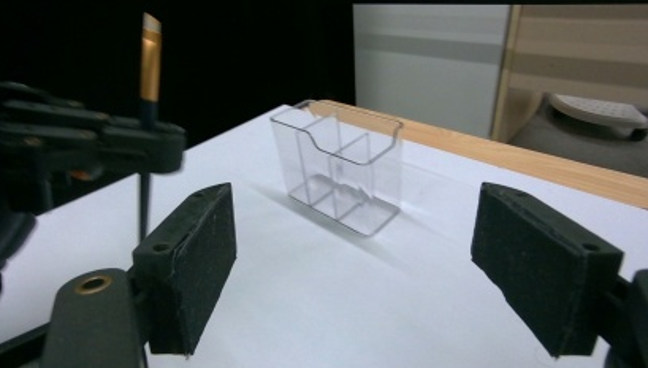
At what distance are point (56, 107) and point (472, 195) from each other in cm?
36.7

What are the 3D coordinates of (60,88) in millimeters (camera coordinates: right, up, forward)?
(-644, 235, 836)

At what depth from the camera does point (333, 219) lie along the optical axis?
369mm

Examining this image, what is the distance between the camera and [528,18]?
3.876 ft

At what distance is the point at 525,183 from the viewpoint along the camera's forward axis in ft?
1.251

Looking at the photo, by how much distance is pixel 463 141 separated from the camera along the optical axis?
51.0 cm

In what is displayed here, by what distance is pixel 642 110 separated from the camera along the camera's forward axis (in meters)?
1.607

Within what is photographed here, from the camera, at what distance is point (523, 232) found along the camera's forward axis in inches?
3.20

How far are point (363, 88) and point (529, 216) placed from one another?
5.706 ft

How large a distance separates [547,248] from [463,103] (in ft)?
5.051

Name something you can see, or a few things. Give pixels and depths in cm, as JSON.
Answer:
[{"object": "organizer", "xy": [341, 172], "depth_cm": 31.6}, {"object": "pen", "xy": [149, 64], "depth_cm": 17.4}]

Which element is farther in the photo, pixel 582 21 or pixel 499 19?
pixel 499 19

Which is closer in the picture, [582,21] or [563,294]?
[563,294]

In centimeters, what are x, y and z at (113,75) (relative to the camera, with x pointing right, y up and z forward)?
(-55.8, 28.8, 90.5)

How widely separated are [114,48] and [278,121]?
2.567ft

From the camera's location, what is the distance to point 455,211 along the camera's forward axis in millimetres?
357

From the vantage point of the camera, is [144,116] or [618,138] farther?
[618,138]

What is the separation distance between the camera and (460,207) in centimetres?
36.2
